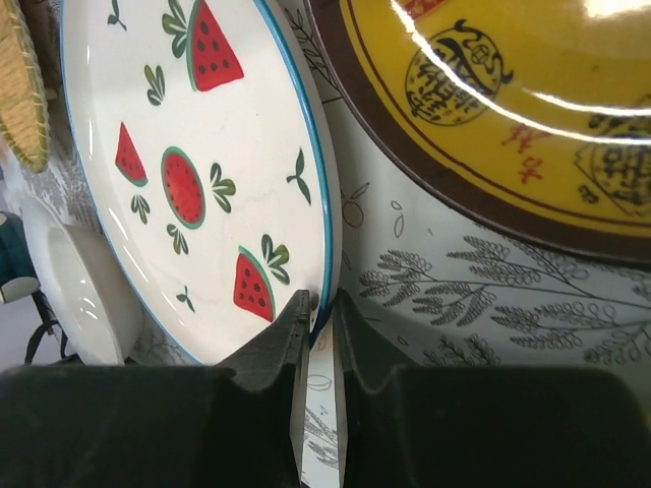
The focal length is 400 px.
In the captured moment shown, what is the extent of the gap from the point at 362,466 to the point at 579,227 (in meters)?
0.06

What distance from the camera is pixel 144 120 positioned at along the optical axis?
21.2cm

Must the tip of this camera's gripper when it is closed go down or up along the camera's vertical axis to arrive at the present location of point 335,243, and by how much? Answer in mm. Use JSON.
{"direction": "up", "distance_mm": 21}

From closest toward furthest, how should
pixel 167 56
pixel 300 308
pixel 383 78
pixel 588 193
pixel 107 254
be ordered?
pixel 588 193 < pixel 383 78 < pixel 300 308 < pixel 167 56 < pixel 107 254

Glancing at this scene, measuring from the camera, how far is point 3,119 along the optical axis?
0.36 metres

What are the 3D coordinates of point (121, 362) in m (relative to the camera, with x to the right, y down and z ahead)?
(-0.147, 0.082, 0.286)

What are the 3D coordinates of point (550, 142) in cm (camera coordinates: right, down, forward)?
(4.8, -2.3, 8.5)

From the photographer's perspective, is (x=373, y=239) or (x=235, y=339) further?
(x=235, y=339)

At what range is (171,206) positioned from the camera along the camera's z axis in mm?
229

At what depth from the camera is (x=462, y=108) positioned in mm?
94

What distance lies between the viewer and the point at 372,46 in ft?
0.33

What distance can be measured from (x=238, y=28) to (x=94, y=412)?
14.1 cm

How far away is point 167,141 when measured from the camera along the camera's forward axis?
0.672ft

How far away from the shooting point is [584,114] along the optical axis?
0.264ft

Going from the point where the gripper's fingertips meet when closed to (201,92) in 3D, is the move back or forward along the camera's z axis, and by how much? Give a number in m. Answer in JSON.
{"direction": "forward", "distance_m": 0.022}

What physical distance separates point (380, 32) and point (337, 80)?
0.052ft

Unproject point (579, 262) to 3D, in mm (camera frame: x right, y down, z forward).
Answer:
(61, 3, 96)

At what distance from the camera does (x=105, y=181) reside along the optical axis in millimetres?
273

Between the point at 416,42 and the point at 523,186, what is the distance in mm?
44

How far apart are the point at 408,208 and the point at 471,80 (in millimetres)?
42

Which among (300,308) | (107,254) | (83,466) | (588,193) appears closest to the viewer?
(83,466)

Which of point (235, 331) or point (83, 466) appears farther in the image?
point (235, 331)

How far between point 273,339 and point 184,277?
0.567 feet

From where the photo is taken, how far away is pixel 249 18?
0.436 ft

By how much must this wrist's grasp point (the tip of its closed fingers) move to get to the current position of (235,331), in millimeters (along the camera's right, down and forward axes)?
(-49, 27, 73)

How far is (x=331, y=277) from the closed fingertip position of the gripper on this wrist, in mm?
17

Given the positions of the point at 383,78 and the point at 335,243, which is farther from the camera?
the point at 335,243
